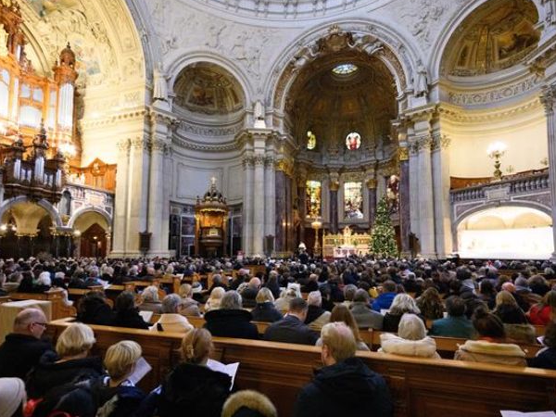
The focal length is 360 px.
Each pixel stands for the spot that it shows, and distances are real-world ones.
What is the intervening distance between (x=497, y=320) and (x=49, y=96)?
67.9ft

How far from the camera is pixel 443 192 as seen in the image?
1593cm

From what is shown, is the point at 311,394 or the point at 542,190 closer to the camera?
the point at 311,394

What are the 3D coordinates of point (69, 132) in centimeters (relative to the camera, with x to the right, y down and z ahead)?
(-1029, -376, 1781)

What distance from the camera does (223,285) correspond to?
279 inches

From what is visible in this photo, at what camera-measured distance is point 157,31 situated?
18.0 metres

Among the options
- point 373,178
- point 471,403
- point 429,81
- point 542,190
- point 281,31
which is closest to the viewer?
point 471,403

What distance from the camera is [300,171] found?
24.5 meters

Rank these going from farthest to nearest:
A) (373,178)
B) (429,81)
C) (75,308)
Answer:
(373,178) → (429,81) → (75,308)

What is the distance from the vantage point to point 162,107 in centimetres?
1741

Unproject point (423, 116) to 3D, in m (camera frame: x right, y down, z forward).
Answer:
(6.65, -4.20, 16.49)

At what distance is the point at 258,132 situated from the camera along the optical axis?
19.5 m

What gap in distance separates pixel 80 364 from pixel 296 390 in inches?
56.1

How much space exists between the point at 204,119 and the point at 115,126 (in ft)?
17.7

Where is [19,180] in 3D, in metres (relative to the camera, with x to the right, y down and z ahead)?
(-9.24, -1.00, 12.81)

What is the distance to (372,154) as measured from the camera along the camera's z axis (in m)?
25.1

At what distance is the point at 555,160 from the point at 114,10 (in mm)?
18976

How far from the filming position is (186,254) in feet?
63.3

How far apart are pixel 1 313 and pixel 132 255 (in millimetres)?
12078

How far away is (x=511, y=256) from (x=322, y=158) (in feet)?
46.9

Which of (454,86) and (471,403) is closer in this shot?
(471,403)

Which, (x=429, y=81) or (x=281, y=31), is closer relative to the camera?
(x=429, y=81)

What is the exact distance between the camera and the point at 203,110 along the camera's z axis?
70.7 feet
